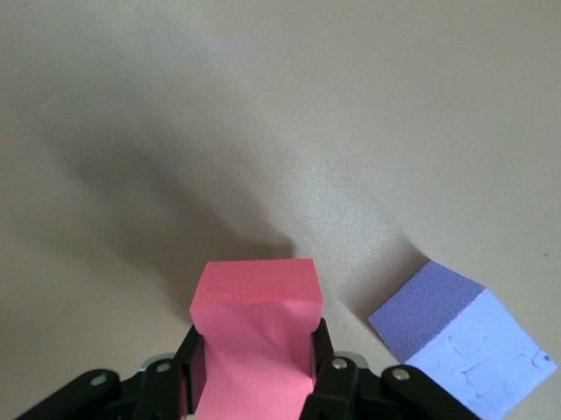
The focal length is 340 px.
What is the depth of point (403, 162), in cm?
21.7
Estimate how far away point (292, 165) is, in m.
0.212
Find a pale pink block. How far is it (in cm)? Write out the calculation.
Position in the image: (256, 310)
Edge pixels: (205, 339), (310, 339)
Size in the image = 310 − 205 = 105 px
True size ≈ 4.3 cm
Distance = focal length × true size ÷ size in the image = 340 × 4.3 ÷ 105 = 13.9 cm
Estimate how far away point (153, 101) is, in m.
0.202
